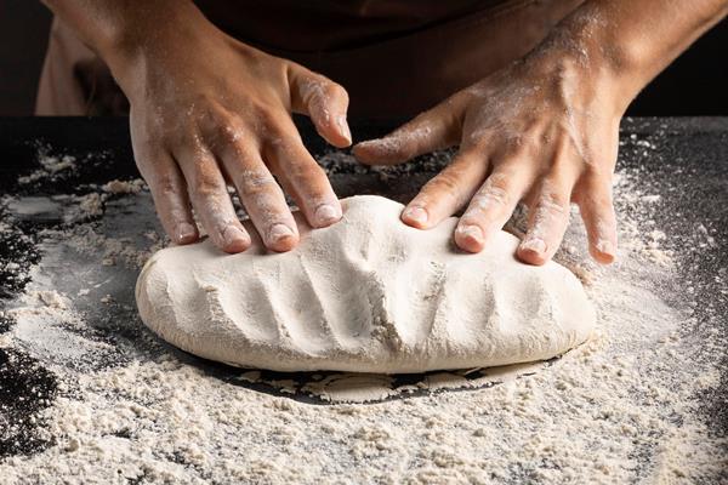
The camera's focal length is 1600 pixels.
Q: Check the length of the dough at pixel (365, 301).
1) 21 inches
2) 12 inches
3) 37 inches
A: 2
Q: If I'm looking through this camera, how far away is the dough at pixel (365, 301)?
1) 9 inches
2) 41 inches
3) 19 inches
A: 2
